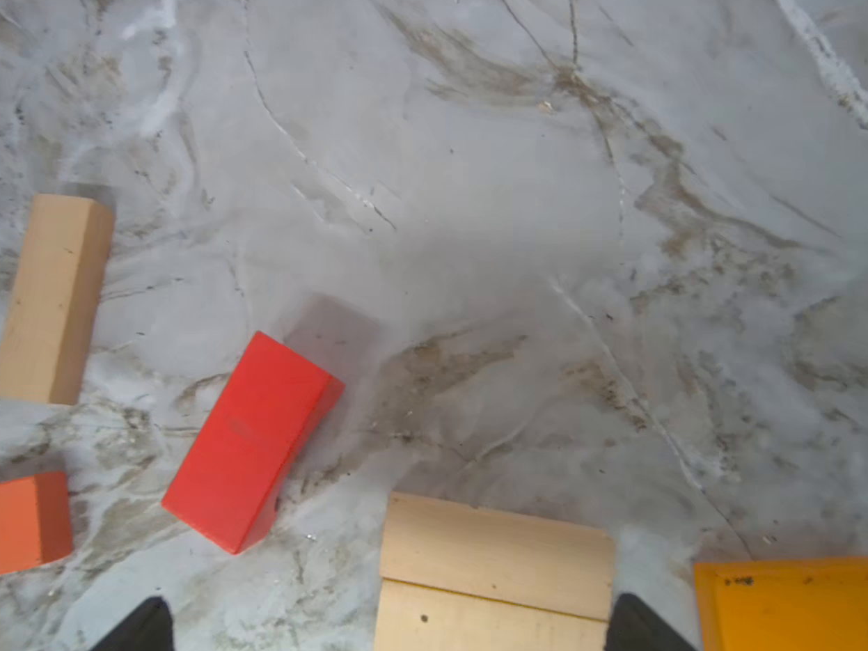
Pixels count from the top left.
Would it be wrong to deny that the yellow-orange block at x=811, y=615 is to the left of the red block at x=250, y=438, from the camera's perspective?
no
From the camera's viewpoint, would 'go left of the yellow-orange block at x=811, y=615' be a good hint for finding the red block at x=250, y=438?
yes
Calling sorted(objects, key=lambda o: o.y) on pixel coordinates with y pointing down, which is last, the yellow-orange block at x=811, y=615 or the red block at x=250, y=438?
the yellow-orange block
